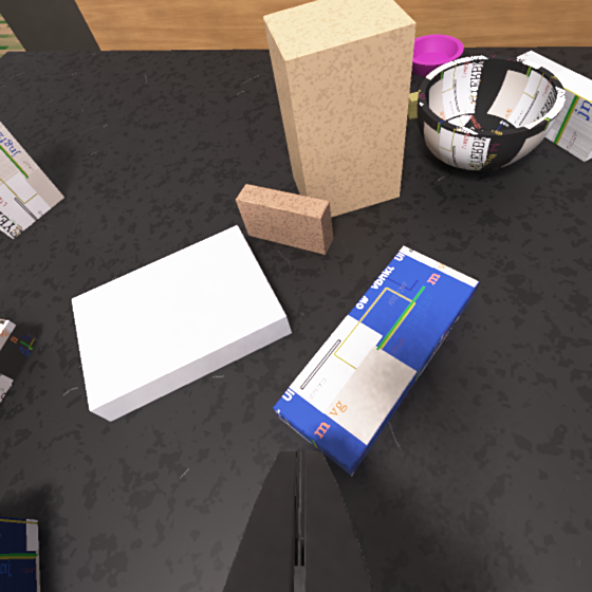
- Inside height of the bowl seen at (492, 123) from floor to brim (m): 0.043
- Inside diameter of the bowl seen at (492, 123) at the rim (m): 0.081
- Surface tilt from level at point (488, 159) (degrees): 74
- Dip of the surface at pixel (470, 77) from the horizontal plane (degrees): 83
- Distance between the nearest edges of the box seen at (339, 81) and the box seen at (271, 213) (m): 0.009
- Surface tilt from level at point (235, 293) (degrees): 0
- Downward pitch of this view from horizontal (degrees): 57
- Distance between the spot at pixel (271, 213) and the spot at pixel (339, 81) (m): 0.086
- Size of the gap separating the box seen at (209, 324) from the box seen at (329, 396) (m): 0.027
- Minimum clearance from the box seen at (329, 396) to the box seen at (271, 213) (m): 0.046
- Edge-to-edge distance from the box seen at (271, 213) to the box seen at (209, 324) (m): 0.009
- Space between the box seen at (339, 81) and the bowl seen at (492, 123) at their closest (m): 0.023
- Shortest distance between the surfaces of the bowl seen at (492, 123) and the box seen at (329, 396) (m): 0.076
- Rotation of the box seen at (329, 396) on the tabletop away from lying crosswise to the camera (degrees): 51
